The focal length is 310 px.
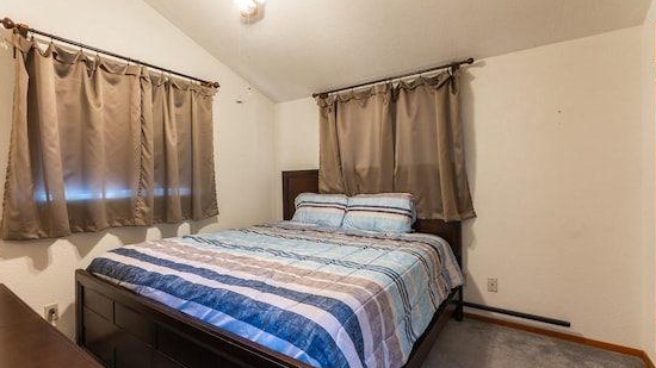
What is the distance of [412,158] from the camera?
9.38ft

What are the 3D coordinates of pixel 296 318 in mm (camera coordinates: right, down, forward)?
(-111, 460, 1063)

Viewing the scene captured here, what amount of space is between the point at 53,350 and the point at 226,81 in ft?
9.01

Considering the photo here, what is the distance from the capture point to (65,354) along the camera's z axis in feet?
3.02

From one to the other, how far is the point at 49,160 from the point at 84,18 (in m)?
1.05

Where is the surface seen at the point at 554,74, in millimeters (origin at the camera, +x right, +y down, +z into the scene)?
(1654, -806, 2373)

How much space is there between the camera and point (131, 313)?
4.73 ft

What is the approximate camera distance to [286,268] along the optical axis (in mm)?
1579

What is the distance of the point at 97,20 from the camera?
2.21 m

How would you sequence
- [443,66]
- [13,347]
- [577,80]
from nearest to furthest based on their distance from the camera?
[13,347] < [577,80] < [443,66]

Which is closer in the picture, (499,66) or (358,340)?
(358,340)

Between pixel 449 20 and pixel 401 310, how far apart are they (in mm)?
1979

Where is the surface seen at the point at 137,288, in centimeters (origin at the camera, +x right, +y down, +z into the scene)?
(-93, 51, 149)

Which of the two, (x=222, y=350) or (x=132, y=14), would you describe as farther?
(x=132, y=14)

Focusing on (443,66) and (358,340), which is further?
(443,66)

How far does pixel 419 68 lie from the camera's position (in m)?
2.81

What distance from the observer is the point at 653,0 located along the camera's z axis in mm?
1906

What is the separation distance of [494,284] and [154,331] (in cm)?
246

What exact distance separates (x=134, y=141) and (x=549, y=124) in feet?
10.3

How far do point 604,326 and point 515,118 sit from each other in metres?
1.59

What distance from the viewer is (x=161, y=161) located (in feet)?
8.39

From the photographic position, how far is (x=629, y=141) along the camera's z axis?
216 cm

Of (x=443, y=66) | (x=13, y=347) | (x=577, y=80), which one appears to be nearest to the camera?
(x=13, y=347)
